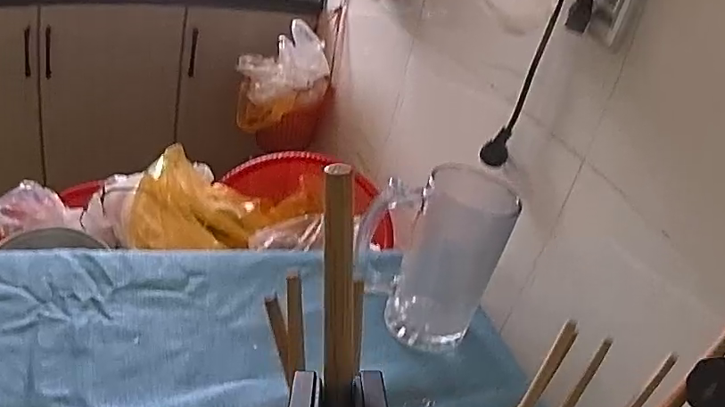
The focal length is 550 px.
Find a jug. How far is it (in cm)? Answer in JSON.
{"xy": [468, 213], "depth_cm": 41.2}
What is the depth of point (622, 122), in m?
0.496
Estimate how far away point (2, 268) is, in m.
0.436
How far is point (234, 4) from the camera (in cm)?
123.0
